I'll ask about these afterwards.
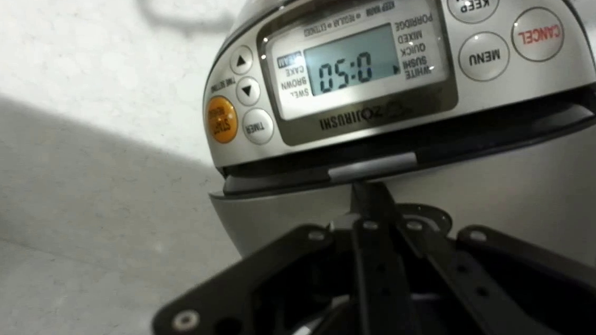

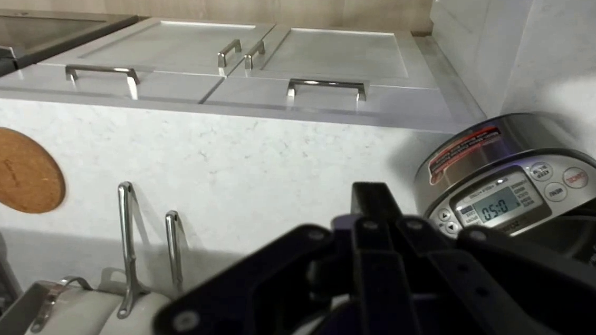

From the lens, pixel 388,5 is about 128.2 cm away.
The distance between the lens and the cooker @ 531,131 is 44.9 cm.
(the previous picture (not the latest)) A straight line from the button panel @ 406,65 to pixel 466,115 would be 3.4 cm long.
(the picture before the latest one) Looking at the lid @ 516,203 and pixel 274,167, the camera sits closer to the lid @ 516,203.
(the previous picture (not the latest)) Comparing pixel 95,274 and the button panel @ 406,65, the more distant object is pixel 95,274.
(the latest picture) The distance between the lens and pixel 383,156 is 59.4 cm.
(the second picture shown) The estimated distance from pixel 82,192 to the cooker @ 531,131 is 72.2 cm.
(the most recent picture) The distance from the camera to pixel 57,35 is 104.7 cm.
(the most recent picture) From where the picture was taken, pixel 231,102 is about 66.7 cm away.
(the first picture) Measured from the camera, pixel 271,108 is 19.1 cm away.
